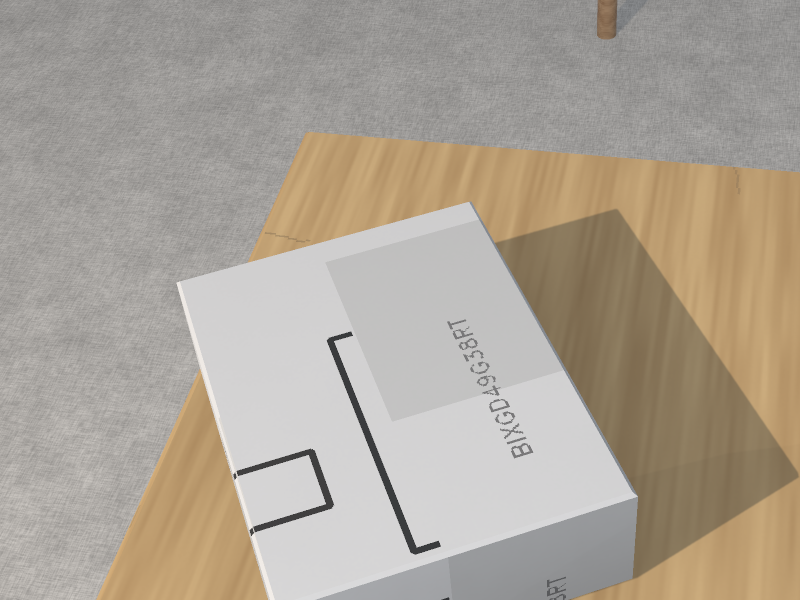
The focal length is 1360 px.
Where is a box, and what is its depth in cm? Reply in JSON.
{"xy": [406, 423], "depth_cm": 26.7}
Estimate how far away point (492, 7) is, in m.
2.043
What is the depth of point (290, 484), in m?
0.259
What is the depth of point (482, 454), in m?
0.260
